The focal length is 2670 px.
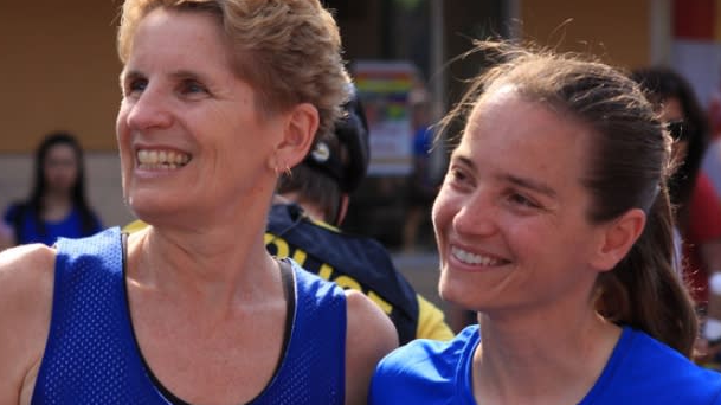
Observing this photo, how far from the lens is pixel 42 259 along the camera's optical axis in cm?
459

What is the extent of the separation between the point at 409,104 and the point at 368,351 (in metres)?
9.80

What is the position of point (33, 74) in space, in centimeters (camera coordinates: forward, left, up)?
(1354, 166, 65)

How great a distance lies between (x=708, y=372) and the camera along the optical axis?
446 centimetres

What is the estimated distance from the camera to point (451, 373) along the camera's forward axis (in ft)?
16.1

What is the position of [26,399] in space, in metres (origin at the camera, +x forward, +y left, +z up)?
(4.49, 0.56, -0.33)

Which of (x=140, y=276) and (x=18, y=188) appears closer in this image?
(x=140, y=276)

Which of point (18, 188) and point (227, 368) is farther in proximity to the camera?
point (18, 188)

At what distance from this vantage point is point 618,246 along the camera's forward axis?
4.71m

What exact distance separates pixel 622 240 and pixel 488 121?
32 centimetres

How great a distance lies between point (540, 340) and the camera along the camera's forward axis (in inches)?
185

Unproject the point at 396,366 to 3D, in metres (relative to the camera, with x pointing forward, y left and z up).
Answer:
(4.94, -0.07, -0.30)

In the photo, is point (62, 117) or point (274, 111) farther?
point (62, 117)

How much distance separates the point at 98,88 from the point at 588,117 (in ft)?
30.5

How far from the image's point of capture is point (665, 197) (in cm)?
501

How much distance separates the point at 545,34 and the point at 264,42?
990cm

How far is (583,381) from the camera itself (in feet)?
15.1

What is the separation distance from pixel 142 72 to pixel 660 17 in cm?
1085

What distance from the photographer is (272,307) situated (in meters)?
4.97

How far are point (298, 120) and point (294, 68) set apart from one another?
0.61 ft

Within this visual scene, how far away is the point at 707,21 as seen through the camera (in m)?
15.4
